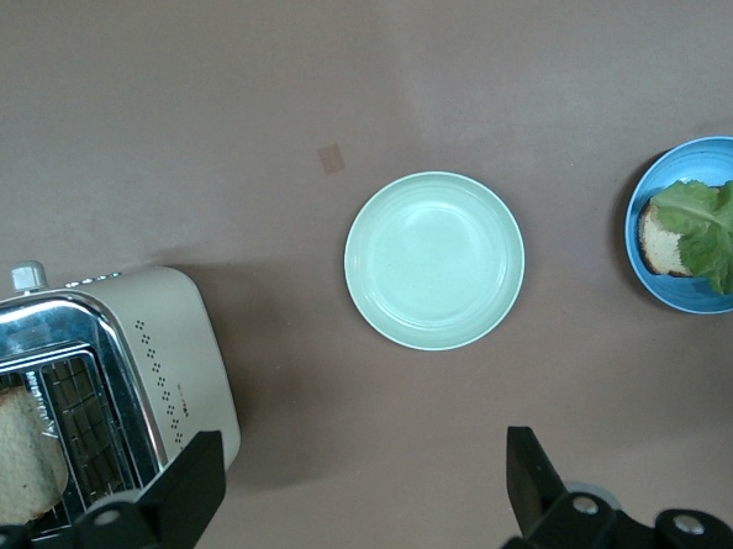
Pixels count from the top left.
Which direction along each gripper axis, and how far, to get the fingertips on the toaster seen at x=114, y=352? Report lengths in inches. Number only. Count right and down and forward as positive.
-8.5, 1.2, 8.2

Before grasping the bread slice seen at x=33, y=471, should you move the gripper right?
no

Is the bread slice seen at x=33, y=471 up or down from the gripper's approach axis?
down

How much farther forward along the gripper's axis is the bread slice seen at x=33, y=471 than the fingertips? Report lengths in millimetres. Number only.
204

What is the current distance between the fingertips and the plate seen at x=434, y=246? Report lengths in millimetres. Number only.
389

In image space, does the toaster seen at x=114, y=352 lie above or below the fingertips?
above

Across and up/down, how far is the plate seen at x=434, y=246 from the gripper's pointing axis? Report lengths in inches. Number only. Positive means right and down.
2.0, -1.7

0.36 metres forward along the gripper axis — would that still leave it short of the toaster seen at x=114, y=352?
no

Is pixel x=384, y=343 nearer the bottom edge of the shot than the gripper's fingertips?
no

